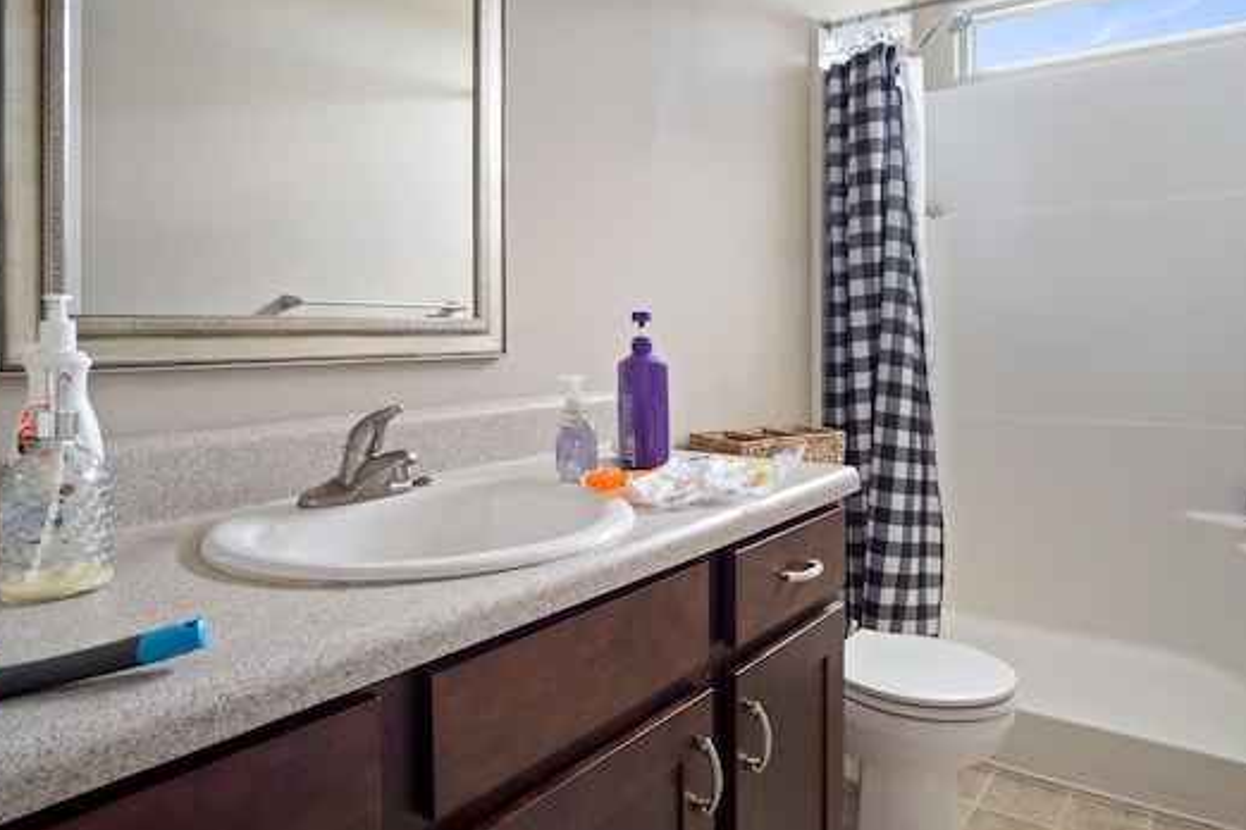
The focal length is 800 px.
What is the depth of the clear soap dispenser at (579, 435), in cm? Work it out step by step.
Endpoints: (576, 374), (576, 482)
True size ~ 16.5 cm
Apparent size = 482 - 374 = 108 px
Distance = focal length * true size / apparent size = 800 * 16.5 / 108 = 122.2 cm
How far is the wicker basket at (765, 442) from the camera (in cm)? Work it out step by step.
Endpoints: (689, 433), (845, 447)
True size ~ 35.4 cm
Apparent size = sqrt((845 - 689)**2 + (447 - 433)**2) = 157 px
Distance = focal length * true size / apparent size = 800 * 35.4 / 157 = 180.4 cm
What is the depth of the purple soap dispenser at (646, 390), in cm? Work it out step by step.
Endpoints: (643, 311), (643, 470)
True size ~ 26.0 cm
Apparent size = 470 - 311 = 159 px
Distance = focal length * true size / apparent size = 800 * 26.0 / 159 = 130.8 cm
